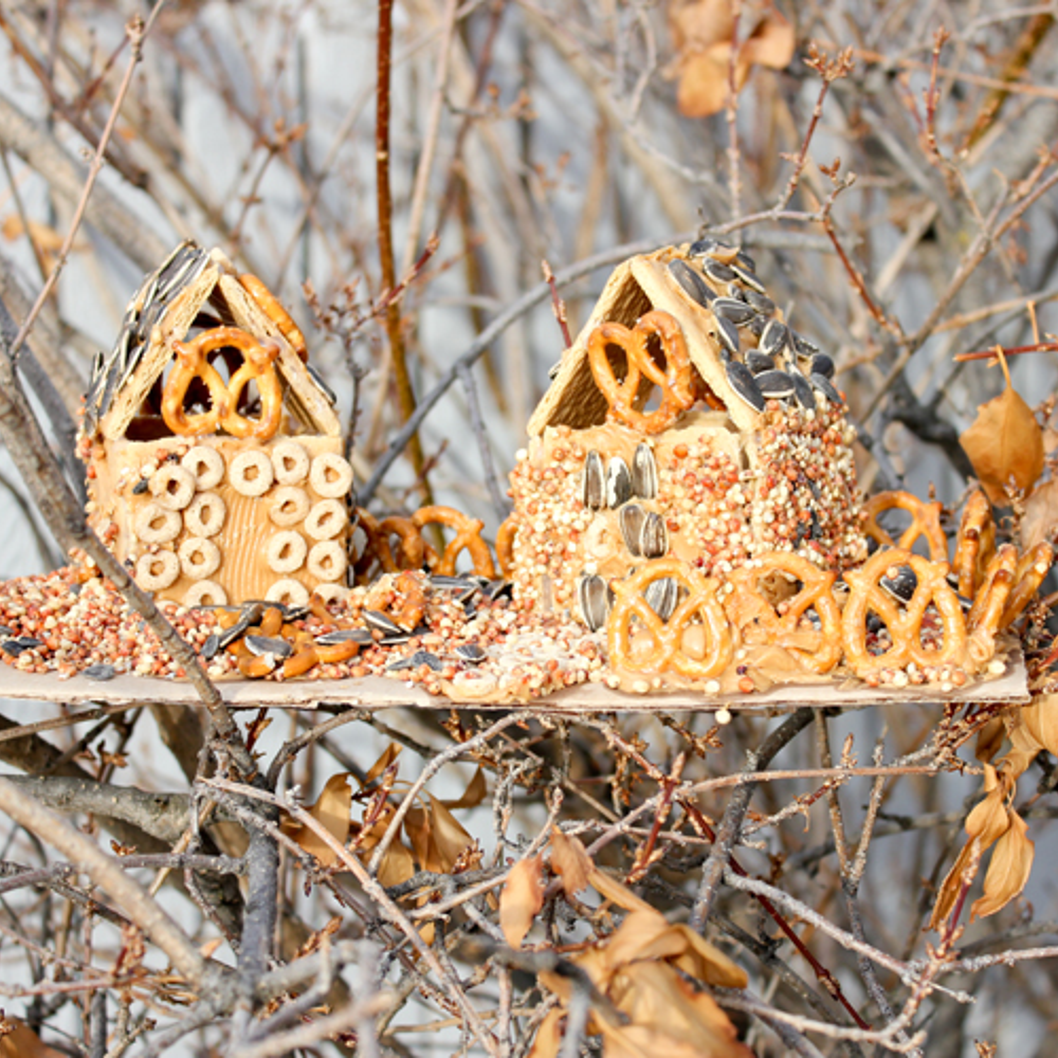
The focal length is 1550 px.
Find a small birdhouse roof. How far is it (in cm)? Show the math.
Location: (172, 322)
Endpoints: (117, 339), (303, 350)
Size in the image = sqrt((303 - 117)^2 + (350 - 339)^2) = 186 px
Real size ≈ 5.6 cm
Distance from the camera = focal length * real size / size in the image = 1550 * 5.6 / 186 = 46.7 cm
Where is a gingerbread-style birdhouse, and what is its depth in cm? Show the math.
Location: (680, 439)
Endpoints: (527, 599), (786, 324)
Size in the image = sqrt((786 - 527)^2 + (599 - 324)^2) = 378 px
Real size ≈ 10.9 cm
Distance from the camera = focal length * real size / size in the image = 1550 * 10.9 / 378 = 44.7 cm
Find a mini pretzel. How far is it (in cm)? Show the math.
Location: (900, 616)
Endpoints: (849, 595), (965, 642)
Size in the image = sqrt((965 - 849)^2 + (642 - 595)^2) = 125 px
Real size ≈ 3.2 cm
Distance from the camera = focal length * real size / size in the image = 1550 * 3.2 / 125 = 39.7 cm
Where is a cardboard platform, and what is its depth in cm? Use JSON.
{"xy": [413, 695], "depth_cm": 40.0}
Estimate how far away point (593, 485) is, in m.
0.446
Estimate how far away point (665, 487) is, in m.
0.443
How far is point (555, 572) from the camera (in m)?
0.455
